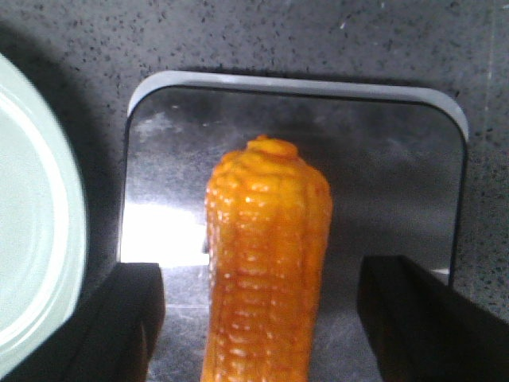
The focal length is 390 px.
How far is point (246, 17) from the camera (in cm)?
19.2
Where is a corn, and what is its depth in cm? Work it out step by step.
Location: (267, 263)
Opposite edges: (210, 258), (323, 261)
Size in pixels = √((323 − 210)² + (261 − 258)²) = 113 px
Real size ≈ 3.8 cm
Distance = focal length × real size / size in pixels = 390 × 3.8 / 113 = 13.1 cm
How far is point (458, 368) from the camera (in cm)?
6.5
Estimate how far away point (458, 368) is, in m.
0.065
